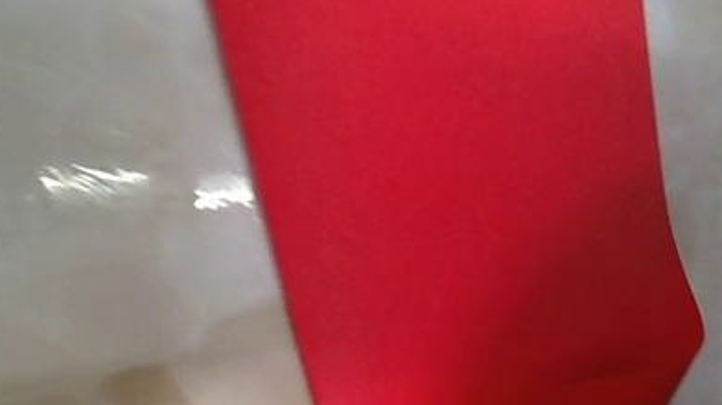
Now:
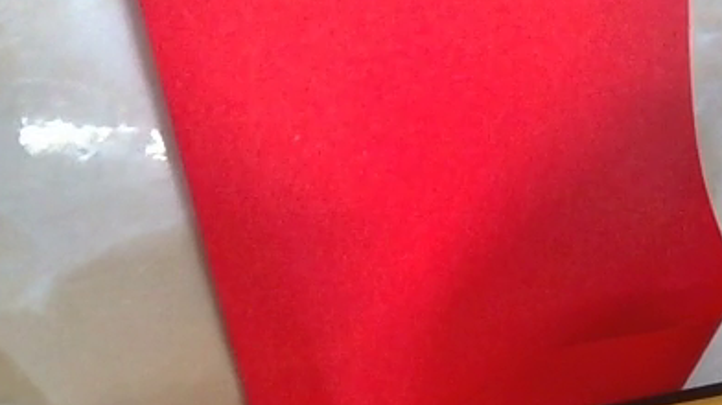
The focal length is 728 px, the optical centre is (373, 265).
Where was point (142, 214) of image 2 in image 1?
[261, 284]
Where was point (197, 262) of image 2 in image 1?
[297, 316]
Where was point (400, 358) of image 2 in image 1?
[440, 385]
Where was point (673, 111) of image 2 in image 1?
[652, 189]
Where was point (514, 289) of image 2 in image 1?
[527, 332]
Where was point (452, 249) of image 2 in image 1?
[478, 302]
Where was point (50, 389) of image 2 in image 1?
out of view
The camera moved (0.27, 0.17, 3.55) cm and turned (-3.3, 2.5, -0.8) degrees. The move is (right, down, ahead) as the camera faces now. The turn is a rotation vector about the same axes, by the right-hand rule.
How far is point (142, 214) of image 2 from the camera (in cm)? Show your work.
Same point in image 1: (261, 284)
Lens distortion: small
Corrected for the turn = (261, 284) rotated by (3.3, -2.5, 0.8) degrees = (228, 240)
Parallax in x = 228 - 142 = 86 px
Pixels from centre = 228 - 373 = -145 px
Depth = (focal length × move right - pixels from centre × move ahead) / parallax = (728 × 0.27 - (-145) × 3.55) / 86 = (196.56 - (-514.75)) / 86 = 711.31 / 86 = 8.3 cm
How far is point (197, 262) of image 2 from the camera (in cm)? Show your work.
Same point in image 1: (297, 316)
Lens distortion: small
Corrected for the turn = (297, 316) rotated by (3.3, -2.5, 0.8) degrees = (265, 273)
Parallax in x = 265 - 197 = 68 px
Pixels from centre = 265 - 373 = -108 px
Depth = (focal length × move right - pixels from centre × move ahead) / parallax = (728 × 0.27 - (-108) × 3.55) / 68 = (196.56 - (-383.4)) / 68 = 579.96 / 68 = 8.5 cm
